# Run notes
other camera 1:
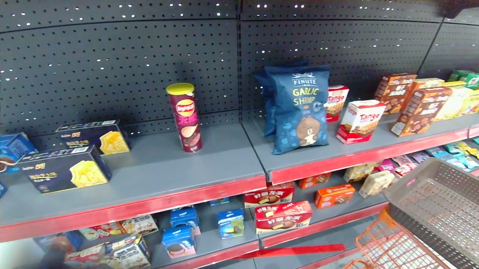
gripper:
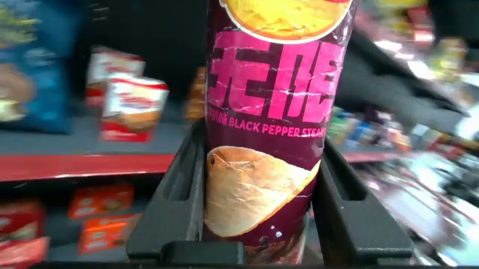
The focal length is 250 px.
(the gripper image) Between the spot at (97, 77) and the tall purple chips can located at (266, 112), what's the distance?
589 millimeters
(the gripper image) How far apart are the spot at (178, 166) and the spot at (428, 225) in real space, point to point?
1820 millimeters
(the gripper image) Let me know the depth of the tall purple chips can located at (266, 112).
79 millimeters
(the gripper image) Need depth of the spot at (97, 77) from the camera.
558 millimeters
